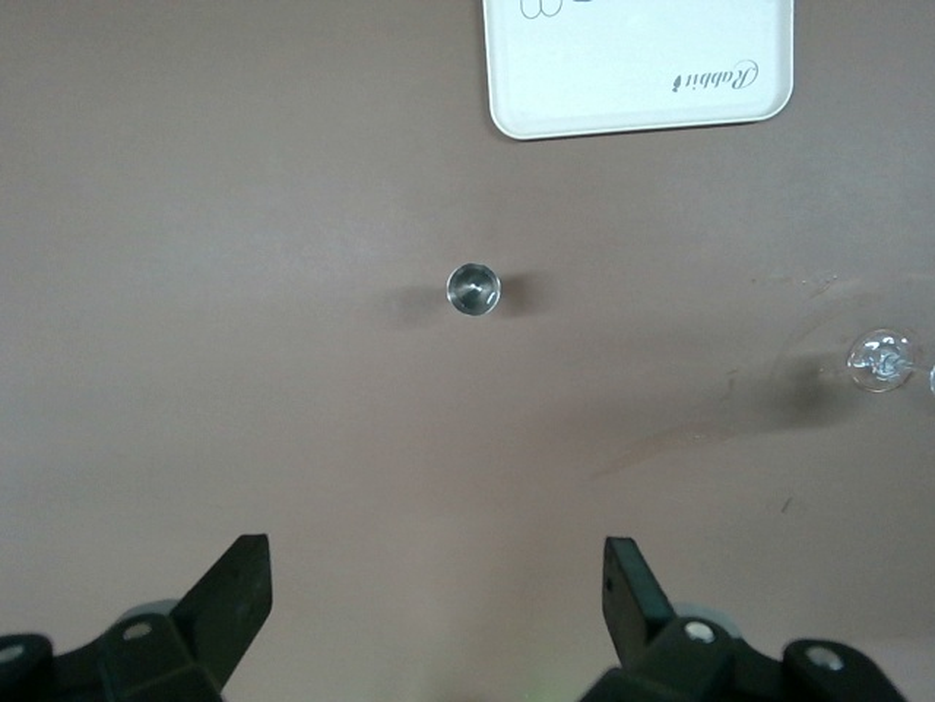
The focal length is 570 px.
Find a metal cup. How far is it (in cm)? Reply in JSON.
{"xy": [472, 284], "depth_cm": 61.3}
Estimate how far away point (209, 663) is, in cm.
12.5
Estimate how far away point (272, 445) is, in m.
0.652
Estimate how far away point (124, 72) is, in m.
0.602
